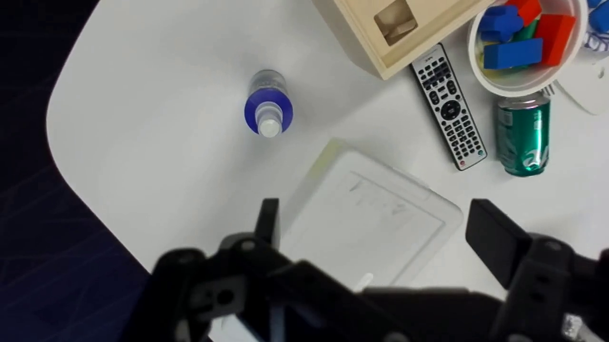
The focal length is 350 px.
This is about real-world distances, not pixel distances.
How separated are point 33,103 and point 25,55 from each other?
15.2 centimetres

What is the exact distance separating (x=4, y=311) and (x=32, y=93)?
0.97 metres

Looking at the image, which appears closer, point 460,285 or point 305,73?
point 305,73

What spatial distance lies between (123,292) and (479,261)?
143.3 centimetres

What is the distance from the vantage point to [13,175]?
1.22 metres

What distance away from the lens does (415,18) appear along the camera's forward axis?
1.152 feet

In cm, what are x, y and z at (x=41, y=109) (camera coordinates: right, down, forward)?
(-86.5, -20.6, 113.9)

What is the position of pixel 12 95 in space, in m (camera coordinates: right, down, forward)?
(-0.934, -0.245, 1.109)

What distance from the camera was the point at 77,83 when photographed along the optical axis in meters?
0.45

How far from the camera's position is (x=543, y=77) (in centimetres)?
47.4

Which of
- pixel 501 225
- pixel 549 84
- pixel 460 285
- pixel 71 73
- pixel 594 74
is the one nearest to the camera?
pixel 501 225

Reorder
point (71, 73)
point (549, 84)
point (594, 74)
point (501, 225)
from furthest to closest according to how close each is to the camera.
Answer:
point (594, 74)
point (549, 84)
point (71, 73)
point (501, 225)

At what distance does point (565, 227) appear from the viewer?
2.143 feet

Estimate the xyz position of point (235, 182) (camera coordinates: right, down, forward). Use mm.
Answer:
(-112, 16, 543)

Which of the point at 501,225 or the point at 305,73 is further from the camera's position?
the point at 305,73

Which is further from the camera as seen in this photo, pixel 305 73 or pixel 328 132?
pixel 328 132

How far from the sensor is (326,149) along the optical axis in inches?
19.95

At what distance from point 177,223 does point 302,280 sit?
0.52 m

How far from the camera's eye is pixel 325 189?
0.42m

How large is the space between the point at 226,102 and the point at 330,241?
0.24m

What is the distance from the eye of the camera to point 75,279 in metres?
1.43

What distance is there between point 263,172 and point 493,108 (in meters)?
0.37

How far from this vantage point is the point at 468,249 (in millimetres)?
651
